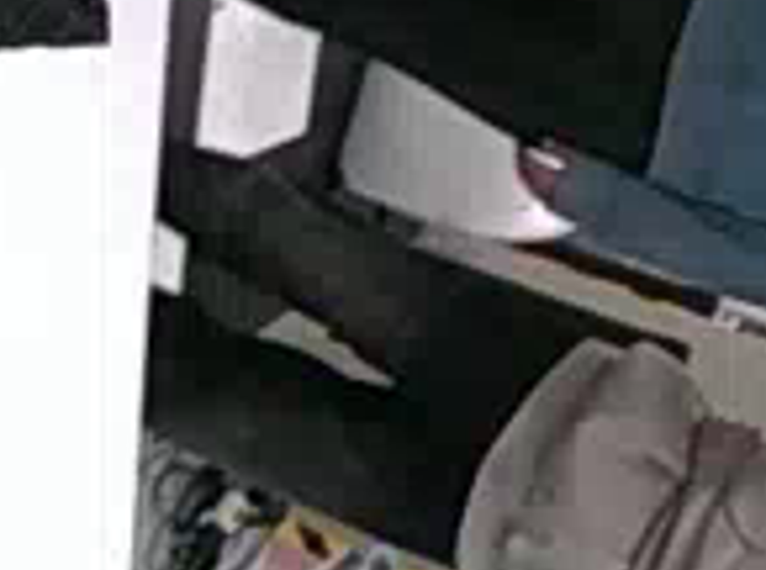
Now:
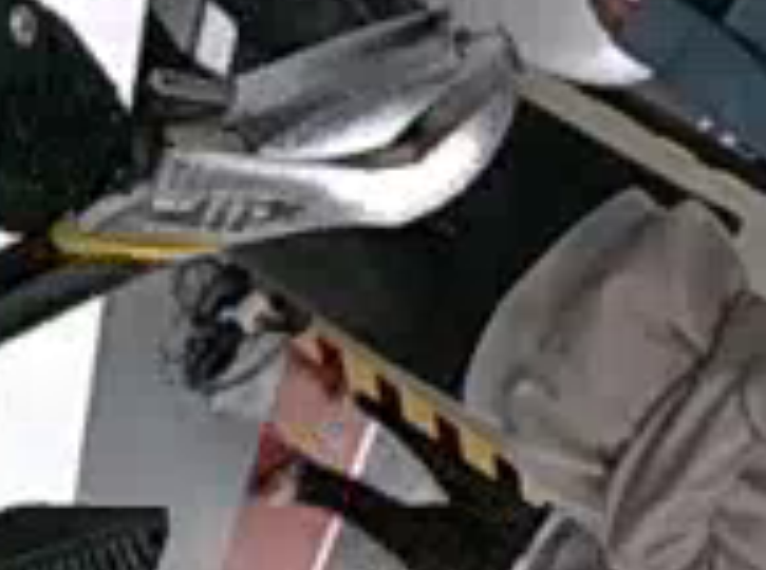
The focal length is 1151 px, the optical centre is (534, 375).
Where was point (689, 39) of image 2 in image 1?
[617, 196]
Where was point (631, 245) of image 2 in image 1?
[595, 391]
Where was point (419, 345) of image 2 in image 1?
[410, 520]
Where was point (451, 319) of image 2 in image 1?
[437, 490]
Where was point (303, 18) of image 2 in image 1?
[254, 223]
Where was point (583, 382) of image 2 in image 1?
[573, 526]
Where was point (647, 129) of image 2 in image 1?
[583, 273]
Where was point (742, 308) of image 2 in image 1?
[708, 432]
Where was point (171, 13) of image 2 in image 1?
hidden
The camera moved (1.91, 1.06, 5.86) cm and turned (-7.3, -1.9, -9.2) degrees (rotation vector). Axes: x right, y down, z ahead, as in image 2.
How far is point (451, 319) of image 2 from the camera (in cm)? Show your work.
Same point in image 1: (437, 490)
Lens distortion: small
With the camera's turn undone = (437, 490) rotated by (7.3, 1.9, 9.2) degrees = (470, 330)
Disparity in x = 470 - 451 = 19 px
Pixels from centre = 470 - 534 = -64 px
Depth = (focal length * move right - pixels from centre * move ahead) / disparity = (1151 * 1.91 - (-64) * 5.86) / 19 = (2198.41 - (-375.04)) / 19 = 2573.45 / 19 = 135.4 cm
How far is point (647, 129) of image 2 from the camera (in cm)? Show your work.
Same point in image 1: (583, 273)
Lens distortion: small
With the camera's turn undone = (583, 273) rotated by (7.3, 1.9, 9.2) degrees = (650, 135)
Disparity in y = 135 - 129 = 6 px, too small to triangulate
Depth ≈ 286.6 cm
